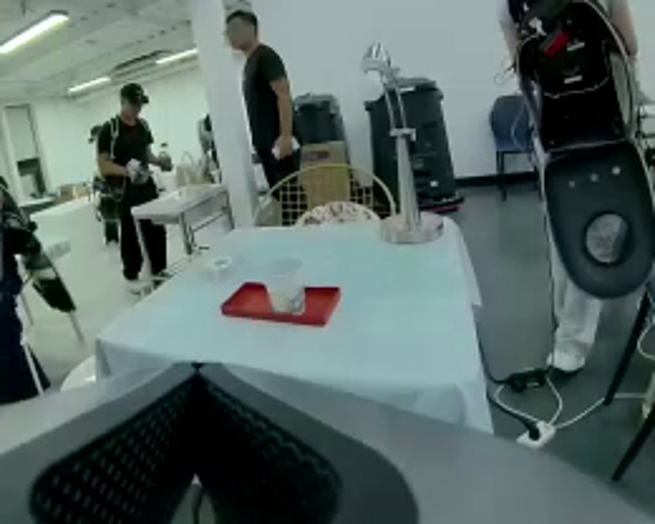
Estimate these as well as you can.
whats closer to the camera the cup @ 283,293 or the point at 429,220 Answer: Going with the cup @ 283,293.
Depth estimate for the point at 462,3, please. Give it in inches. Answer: Somewhere near 113.4 inches.
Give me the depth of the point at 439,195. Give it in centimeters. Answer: Maybe 297.7 centimeters.
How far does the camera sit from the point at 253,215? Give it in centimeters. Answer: Looks like 317.1 centimeters.
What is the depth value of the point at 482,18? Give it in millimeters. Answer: It's roughly 2906 millimeters from the lens.
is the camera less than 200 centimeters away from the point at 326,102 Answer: no
